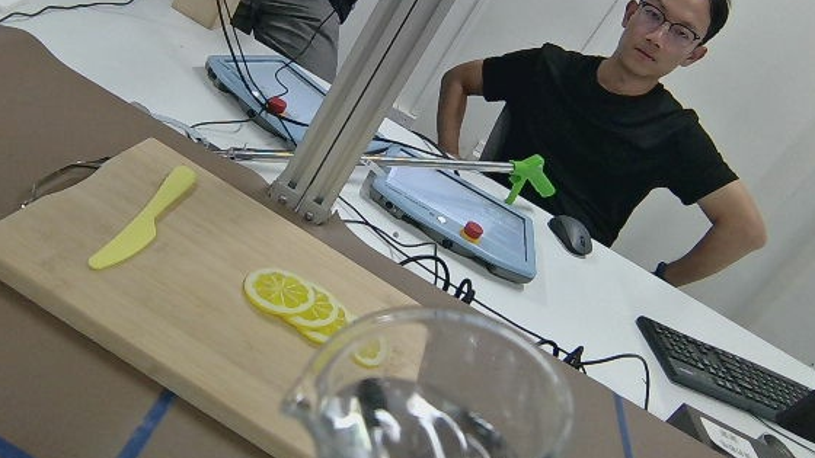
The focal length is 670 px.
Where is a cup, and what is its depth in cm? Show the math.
Pixel: (419, 397)
Endpoints: (284, 399), (571, 399)
Span in pixels = 571 - 284 = 287 px
Real span ≈ 6.6 cm
Distance from the camera = focal length * real span / span in pixels = 670 * 6.6 / 287 = 15.4 cm
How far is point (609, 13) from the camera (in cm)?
241.2
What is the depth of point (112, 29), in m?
1.12
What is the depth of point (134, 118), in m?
0.71
